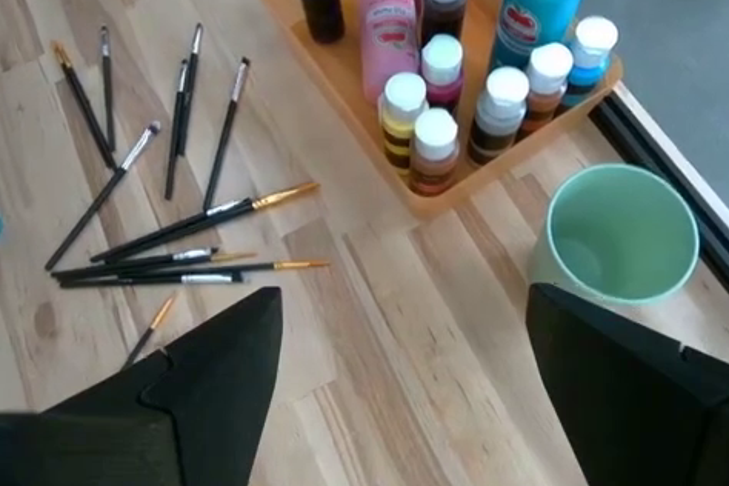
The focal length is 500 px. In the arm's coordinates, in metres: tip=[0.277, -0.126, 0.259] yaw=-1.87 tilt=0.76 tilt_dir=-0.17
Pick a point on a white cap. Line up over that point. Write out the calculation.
White cap: at (443, 48)
Going straight down, the gripper lands at: (425, 384)
Gap right in the picture: about 0.020 m
Gap up in the picture: about 0.205 m
Picture right, in the arm's axes = (cos(yaw), sin(yaw)) = (cos(-1.87), sin(-1.87)) = (-0.295, -0.956)
Picture up, in the arm's axes = (-sin(yaw), cos(yaw)) = (0.956, -0.295)
Move = gap right * picture right + gap up * picture up = 0.020 * (-0.295, -0.956) + 0.205 * (0.956, -0.295) = (0.190, -0.080) m
New position = tip + move = (0.277, -0.126) + (0.190, -0.080) = (0.467, -0.206) m
Length of the move = sqrt(0.190^2 + (-0.080)^2) = 0.206 m
Lined up to begin with (within 0.02 m)? 0.206 >= 0.02, so no
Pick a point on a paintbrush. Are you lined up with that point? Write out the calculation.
Paintbrush: at (153, 129)
Going straight down, the gripper lands at: (425, 384)
Gap right in the picture: about -0.234 m
Gap up in the picture: about 0.213 m
Picture right, in the arm's axes = (cos(yaw), sin(yaw)) = (cos(-1.87), sin(-1.87)) = (-0.295, -0.956)
Picture up, in the arm's axes = (-sin(yaw), cos(yaw)) = (0.956, -0.295)
Move = gap right * picture right + gap up * picture up = -0.234 * (-0.295, -0.956) + 0.213 * (0.956, -0.295) = (0.273, 0.161) m
New position = tip + move = (0.277, -0.126) + (0.273, 0.161) = (0.550, 0.035) m
Length of the move = sqrt(0.273^2 + 0.161^2) = 0.317 m
Lined up (within 0.02 m)? 0.317 >= 0.02, so no
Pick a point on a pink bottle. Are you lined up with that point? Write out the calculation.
Pink bottle: at (389, 26)
Going straight down, the gripper lands at: (425, 384)
Gap right in the picture: about -0.019 m
Gap up in the picture: about 0.271 m
Picture right, in the arm's axes = (cos(yaw), sin(yaw)) = (cos(-1.87), sin(-1.87)) = (-0.295, -0.956)
Picture up, in the arm's axes = (-sin(yaw), cos(yaw)) = (0.956, -0.295)
Move = gap right * picture right + gap up * picture up = -0.019 * (-0.295, -0.956) + 0.271 * (0.956, -0.295) = (0.265, -0.062) m
New position = tip + move = (0.277, -0.126) + (0.265, -0.062) = (0.542, -0.188) m
Length of the move = sqrt(0.265^2 + (-0.062)^2) = 0.272 m
Lined up (within 0.02 m)? 0.272 >= 0.02, so no
